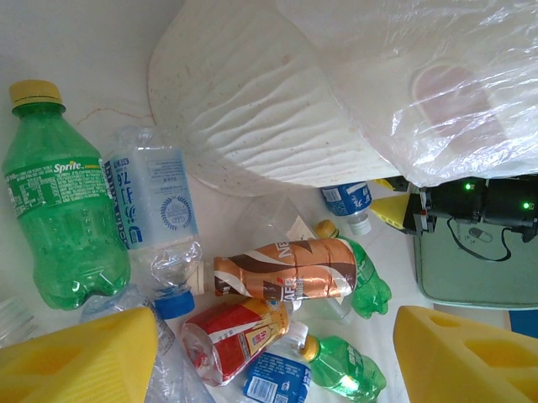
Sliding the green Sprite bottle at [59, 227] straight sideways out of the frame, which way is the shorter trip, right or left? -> left
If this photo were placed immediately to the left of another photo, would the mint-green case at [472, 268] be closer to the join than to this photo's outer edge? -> yes
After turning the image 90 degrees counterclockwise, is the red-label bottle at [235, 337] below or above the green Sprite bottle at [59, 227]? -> above
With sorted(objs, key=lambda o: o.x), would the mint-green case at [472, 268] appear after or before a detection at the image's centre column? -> after
